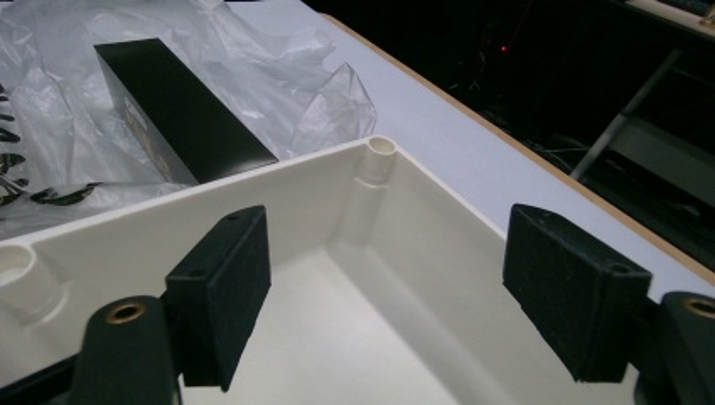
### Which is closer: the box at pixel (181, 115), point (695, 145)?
box at pixel (181, 115)

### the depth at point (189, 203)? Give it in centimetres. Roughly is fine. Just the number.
16

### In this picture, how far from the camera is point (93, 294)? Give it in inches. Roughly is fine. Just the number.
6

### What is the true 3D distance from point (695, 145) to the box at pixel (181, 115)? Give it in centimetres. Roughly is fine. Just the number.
185

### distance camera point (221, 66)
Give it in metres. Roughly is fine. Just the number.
0.36

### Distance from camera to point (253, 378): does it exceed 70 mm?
Yes

